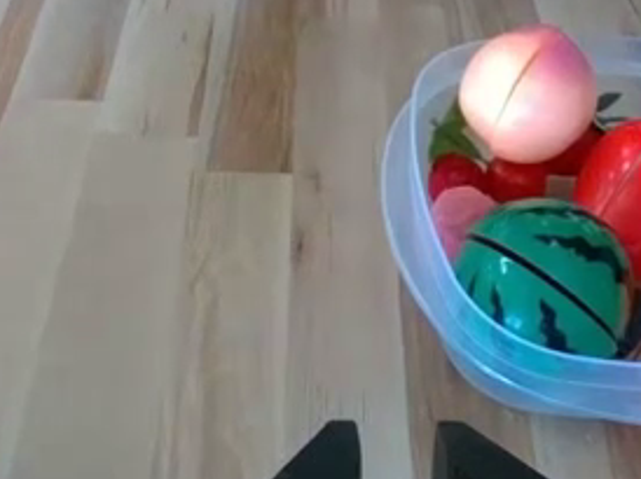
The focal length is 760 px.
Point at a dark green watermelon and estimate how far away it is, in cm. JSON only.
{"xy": [546, 272], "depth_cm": 23.7}
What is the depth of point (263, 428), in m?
0.26
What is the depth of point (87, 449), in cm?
25.6
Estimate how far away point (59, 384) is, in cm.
26.9
